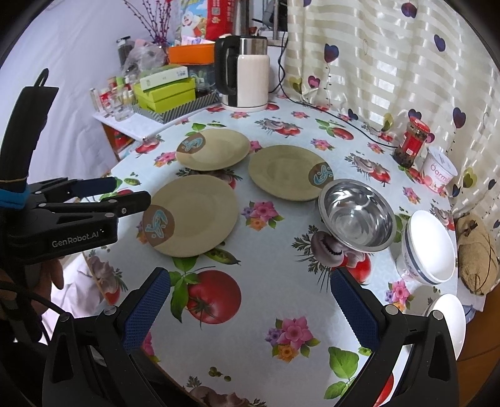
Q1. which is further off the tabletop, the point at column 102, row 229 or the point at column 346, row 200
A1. the point at column 102, row 229

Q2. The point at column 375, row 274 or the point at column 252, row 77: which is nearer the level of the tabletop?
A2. the point at column 375, row 274

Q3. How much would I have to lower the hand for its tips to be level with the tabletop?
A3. 10.1 cm

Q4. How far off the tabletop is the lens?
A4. 22.6 cm

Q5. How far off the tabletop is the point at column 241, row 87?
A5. 8.0 cm

